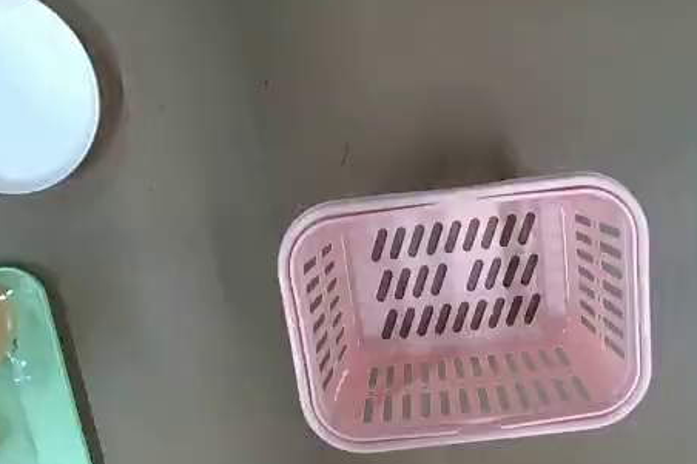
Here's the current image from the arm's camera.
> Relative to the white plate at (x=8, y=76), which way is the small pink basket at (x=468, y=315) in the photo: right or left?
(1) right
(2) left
1
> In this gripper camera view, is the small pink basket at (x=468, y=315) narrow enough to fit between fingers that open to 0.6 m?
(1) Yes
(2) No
1
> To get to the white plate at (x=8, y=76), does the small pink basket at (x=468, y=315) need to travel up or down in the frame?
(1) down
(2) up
2
